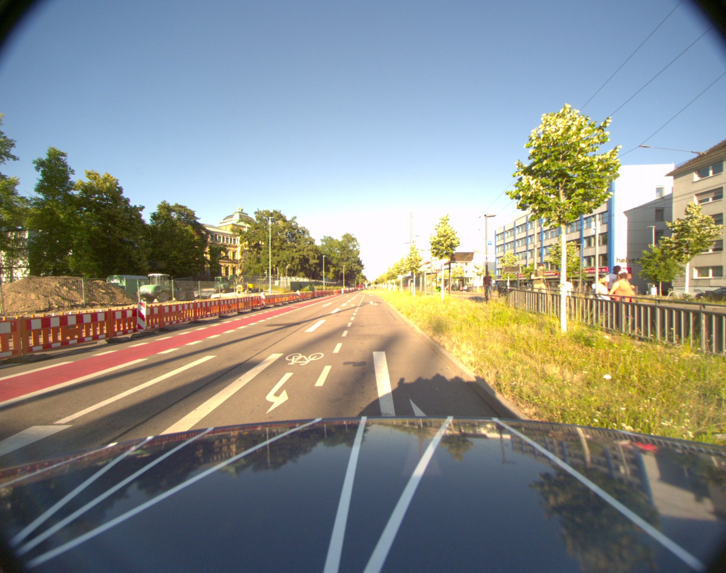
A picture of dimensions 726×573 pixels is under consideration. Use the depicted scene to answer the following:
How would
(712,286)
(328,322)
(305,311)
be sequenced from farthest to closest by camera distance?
(712,286)
(305,311)
(328,322)

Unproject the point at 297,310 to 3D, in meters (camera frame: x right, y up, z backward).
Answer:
(-5.10, -1.56, -19.31)

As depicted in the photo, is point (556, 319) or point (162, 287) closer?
point (556, 319)

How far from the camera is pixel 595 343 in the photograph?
5190 mm

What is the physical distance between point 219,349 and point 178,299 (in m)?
22.7

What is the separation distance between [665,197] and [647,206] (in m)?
2.85

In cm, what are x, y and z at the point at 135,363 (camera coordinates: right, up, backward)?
(-561, -182, -624)

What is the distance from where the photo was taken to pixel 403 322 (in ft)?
35.3

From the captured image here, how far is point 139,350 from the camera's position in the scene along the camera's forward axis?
25.0 ft

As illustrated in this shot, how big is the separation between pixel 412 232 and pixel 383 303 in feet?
34.6

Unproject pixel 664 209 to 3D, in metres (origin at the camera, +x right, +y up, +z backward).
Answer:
(45.10, 12.03, -38.28)

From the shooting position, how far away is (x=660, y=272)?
91.7 ft

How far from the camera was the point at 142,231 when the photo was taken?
3958 cm

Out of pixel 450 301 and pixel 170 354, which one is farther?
pixel 450 301

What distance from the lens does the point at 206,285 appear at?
164 feet

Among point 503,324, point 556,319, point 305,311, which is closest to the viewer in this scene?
point 556,319

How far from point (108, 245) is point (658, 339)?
55499 millimetres

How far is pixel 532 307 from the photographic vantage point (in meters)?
9.04

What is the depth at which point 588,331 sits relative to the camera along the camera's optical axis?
5587 mm

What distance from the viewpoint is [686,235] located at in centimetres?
1505

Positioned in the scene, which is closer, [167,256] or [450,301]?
[450,301]

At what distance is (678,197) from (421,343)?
1755 inches

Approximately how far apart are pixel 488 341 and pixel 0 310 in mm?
21852
